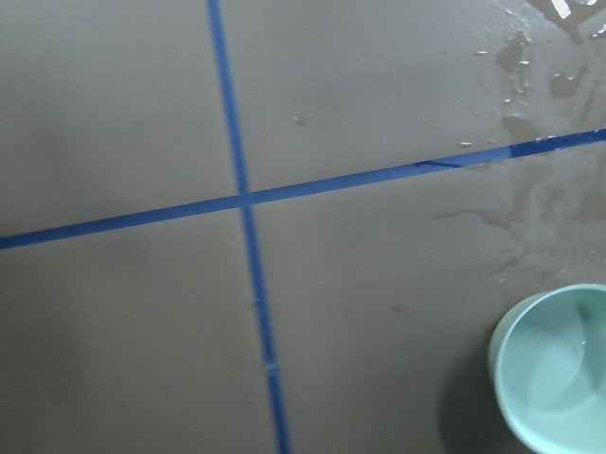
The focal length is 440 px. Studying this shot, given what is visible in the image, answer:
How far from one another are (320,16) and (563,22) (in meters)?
0.194

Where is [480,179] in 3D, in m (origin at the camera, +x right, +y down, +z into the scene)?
(0.140, -0.040, 0.348)

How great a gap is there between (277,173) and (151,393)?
20.3 centimetres

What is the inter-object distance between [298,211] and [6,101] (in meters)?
0.257

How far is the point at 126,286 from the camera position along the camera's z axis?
354 mm

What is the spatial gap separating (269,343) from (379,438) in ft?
0.373

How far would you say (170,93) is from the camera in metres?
0.356

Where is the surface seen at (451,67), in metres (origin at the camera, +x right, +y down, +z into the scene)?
(0.118, -0.129, 0.350)

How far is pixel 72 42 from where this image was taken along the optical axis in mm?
358

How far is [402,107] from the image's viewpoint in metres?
0.351

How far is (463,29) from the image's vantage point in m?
0.350

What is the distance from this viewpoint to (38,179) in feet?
1.172

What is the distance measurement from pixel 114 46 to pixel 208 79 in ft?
0.271

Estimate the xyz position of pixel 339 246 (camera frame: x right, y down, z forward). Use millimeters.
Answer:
(29, 13, 350)

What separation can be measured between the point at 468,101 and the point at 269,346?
0.251 metres

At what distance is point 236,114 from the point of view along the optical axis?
35.4cm

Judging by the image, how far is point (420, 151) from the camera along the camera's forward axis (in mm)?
350

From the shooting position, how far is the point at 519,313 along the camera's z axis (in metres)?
0.329
